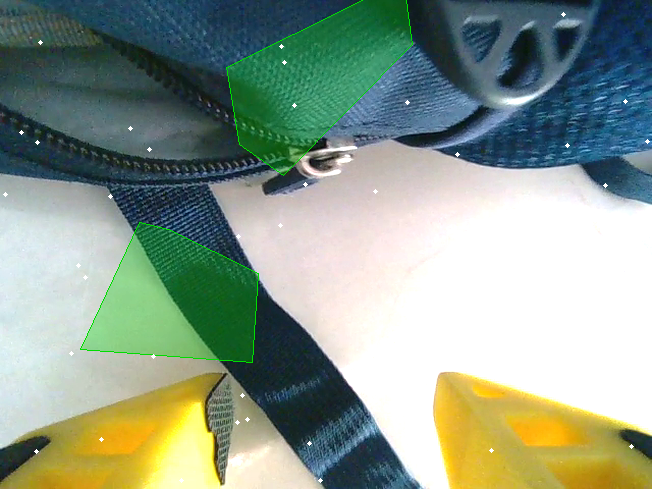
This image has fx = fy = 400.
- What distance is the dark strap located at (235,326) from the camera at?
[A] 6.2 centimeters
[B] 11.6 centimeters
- B
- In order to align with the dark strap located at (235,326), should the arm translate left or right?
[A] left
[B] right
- A
